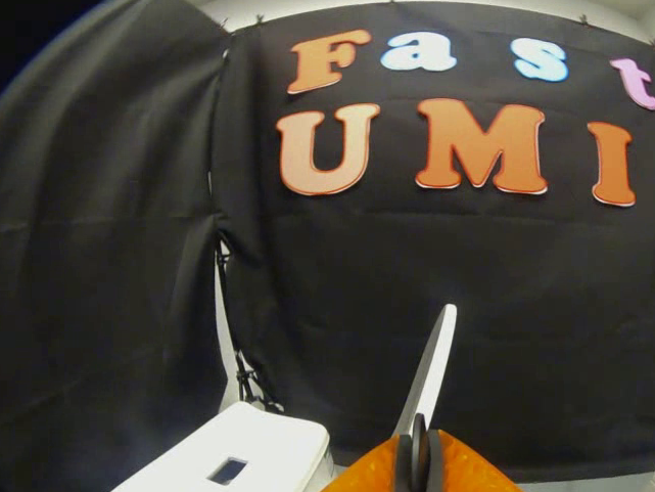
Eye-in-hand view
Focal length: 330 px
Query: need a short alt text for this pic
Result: Gripper facing "Fast UMI" letters on black cloth
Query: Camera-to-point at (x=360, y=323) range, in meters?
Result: 1.025
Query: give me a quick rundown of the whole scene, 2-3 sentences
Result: Black cloth hangs across the back and left side, with colorful letters spelling "Fast UMI" near the top. At the bottom, orange and black gripper fingers are in view with a long white object sticking up from them. A white object with a small dark opening sits at the lower left.
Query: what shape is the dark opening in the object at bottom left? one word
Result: Rectangular
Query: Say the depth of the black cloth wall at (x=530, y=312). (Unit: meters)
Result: 0.814
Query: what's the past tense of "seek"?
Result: Sought
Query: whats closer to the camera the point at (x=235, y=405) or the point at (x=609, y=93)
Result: point at (x=235, y=405)
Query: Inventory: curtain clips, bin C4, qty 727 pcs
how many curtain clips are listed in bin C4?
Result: 727 pcs
